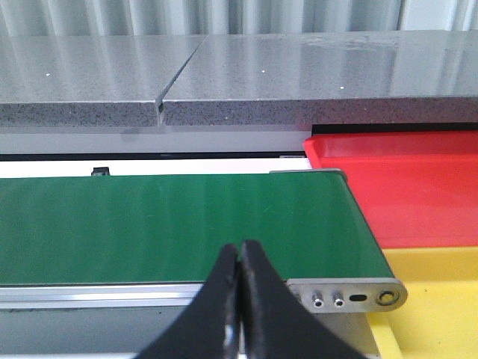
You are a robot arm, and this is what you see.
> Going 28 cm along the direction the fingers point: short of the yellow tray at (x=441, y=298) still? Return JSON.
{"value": false}
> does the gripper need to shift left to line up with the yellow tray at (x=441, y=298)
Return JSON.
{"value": false}
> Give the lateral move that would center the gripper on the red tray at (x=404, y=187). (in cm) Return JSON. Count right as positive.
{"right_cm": 21.2}
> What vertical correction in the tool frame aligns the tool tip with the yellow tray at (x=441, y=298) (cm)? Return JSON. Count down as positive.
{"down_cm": 14.5}
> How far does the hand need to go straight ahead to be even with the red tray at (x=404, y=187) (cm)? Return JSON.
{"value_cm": 34.7}
